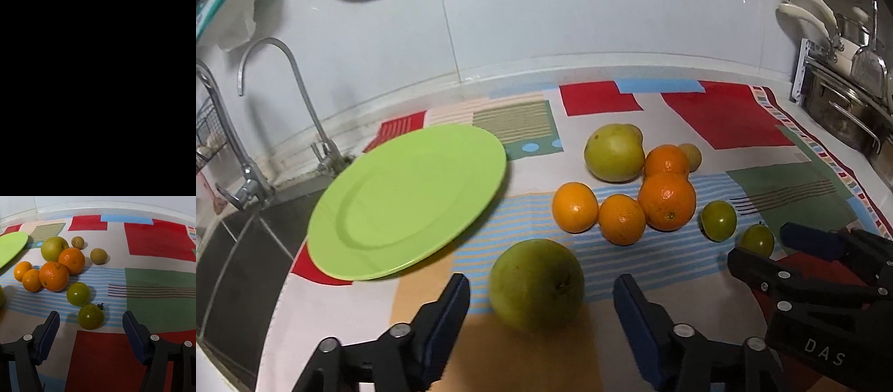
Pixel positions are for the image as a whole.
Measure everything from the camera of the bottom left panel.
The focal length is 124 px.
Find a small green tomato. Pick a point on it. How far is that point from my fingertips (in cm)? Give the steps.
Where the fingertips would meet: pixel (92, 313), depth ≈ 12.9 cm
Small green tomato: pixel (91, 316), depth ≈ 12.0 cm
Ahead = object depth - fingertip depth = 12.0 - 12.9 = -0.9 cm
Right of the fingertips ≈ -0.1 cm
Down from the fingertips ≈ 0.0 cm
Total distance = √(ahead² + right² + down²) = √((-0.9)² + (-0.1)² + 0.0²) = 0.9 cm
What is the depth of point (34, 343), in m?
0.068
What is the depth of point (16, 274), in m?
0.175
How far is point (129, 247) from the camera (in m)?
0.243
